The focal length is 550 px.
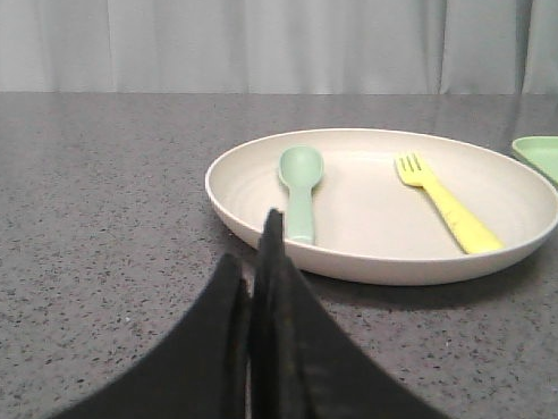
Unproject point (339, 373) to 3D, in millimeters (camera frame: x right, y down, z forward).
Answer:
(8, 22, 77)

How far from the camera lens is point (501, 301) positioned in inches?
11.76

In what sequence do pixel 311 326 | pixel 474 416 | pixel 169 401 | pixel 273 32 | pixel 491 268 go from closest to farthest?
pixel 169 401
pixel 311 326
pixel 474 416
pixel 491 268
pixel 273 32

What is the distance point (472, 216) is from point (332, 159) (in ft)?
0.462

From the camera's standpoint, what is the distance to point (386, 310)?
0.954 feet

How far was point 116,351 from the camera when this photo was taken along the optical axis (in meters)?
0.257

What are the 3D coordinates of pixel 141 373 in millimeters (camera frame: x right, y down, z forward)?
(-18, 21, 74)

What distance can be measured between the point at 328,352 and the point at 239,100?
653mm

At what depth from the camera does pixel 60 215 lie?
389mm

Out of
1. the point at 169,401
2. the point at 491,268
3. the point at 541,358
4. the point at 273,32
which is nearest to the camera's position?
the point at 169,401

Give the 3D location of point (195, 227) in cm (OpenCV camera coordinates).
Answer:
(-5.6, 1.2, 37.5)

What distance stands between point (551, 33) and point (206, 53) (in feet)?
1.468

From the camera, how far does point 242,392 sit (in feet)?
0.281

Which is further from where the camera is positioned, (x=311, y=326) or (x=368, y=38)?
(x=368, y=38)

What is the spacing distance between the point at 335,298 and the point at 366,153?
0.661 ft

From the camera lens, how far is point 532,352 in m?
0.261

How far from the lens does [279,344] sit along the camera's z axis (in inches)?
3.53

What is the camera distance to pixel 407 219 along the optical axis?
38.1 centimetres

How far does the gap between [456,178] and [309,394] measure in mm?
385

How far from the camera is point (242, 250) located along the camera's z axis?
1.138 ft

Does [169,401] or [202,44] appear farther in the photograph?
[202,44]

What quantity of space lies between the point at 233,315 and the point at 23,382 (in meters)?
0.181

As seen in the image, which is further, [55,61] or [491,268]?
[55,61]
